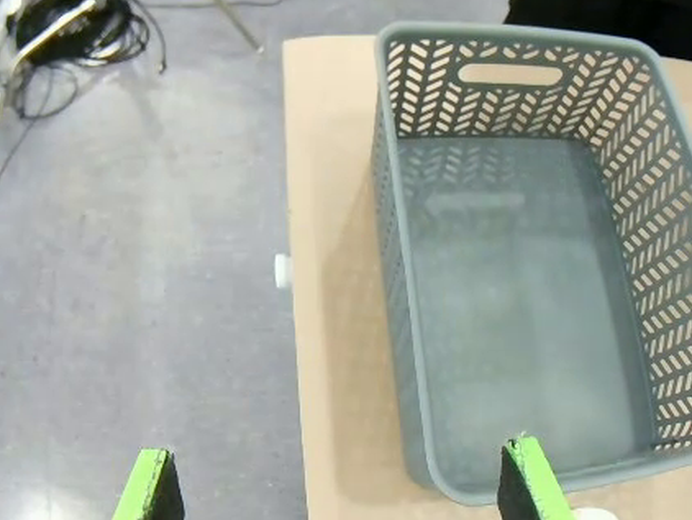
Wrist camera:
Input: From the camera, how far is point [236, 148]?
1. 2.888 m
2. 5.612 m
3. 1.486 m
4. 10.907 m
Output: 3. 1.486 m
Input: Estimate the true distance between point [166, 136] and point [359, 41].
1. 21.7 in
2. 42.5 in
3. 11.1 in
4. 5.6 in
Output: 2. 42.5 in
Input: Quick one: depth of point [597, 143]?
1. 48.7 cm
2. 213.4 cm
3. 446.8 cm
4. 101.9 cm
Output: 1. 48.7 cm
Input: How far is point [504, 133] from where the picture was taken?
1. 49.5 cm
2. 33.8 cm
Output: 1. 49.5 cm
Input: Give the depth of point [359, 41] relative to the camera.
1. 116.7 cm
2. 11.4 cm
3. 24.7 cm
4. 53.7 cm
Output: 4. 53.7 cm
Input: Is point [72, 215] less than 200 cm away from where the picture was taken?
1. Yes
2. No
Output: 1. Yes
